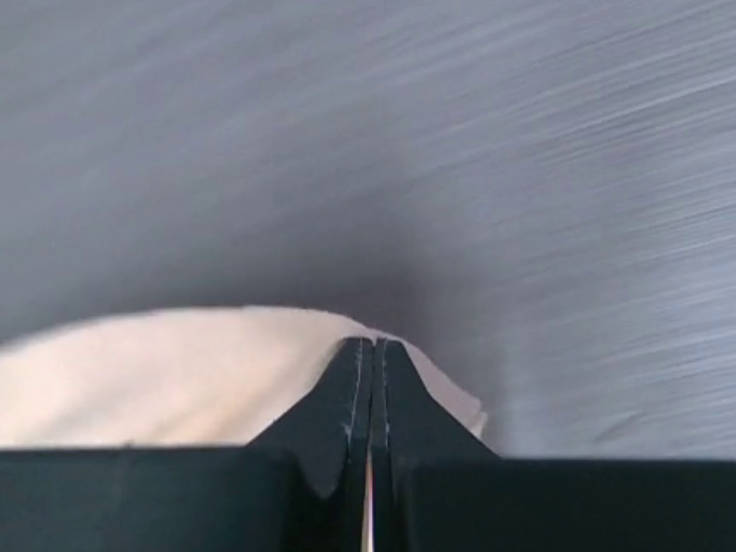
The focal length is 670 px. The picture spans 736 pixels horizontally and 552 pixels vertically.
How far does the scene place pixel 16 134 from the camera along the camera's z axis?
383mm

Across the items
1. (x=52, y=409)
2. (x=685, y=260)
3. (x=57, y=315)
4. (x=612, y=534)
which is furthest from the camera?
(x=57, y=315)

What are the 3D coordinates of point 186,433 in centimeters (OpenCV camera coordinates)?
(-8.5, 7.4, 31.7)

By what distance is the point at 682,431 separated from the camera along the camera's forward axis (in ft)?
0.935

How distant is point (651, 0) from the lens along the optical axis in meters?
0.286

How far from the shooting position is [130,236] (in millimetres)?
362

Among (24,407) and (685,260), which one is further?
(24,407)

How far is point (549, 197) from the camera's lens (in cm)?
30.0

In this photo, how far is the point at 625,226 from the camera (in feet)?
0.953

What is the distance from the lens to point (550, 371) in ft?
0.986

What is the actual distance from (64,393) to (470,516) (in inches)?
13.99

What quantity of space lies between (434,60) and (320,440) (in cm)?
25.9

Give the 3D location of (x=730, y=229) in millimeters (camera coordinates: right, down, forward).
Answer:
(154, -20, 278)

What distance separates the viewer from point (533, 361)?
303mm

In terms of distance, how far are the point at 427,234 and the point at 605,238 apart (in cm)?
8.0

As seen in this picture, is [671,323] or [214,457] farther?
[671,323]

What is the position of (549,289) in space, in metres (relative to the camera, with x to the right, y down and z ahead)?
(0.082, 0.006, 0.300)

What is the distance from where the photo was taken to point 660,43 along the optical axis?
285mm

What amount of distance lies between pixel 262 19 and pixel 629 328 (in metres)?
0.232

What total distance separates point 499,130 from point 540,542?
0.289m

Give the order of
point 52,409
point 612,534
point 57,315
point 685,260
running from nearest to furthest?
point 612,534 → point 685,260 → point 52,409 → point 57,315

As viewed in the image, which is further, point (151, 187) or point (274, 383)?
point (151, 187)

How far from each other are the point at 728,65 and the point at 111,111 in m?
0.305
